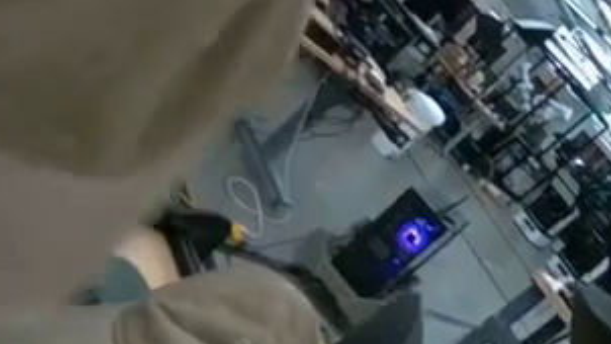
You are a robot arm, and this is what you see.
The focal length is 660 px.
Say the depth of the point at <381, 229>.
Roughly 2.861 m
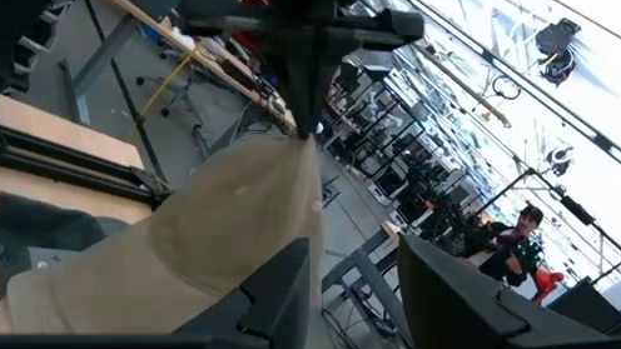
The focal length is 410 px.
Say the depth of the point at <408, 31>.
Roughly 0.310 m
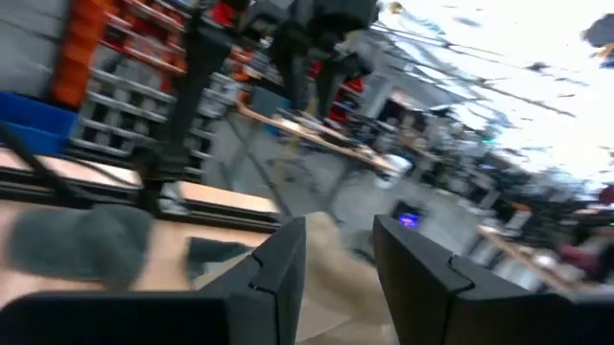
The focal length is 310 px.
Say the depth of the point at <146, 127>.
Roughly 2.079 m
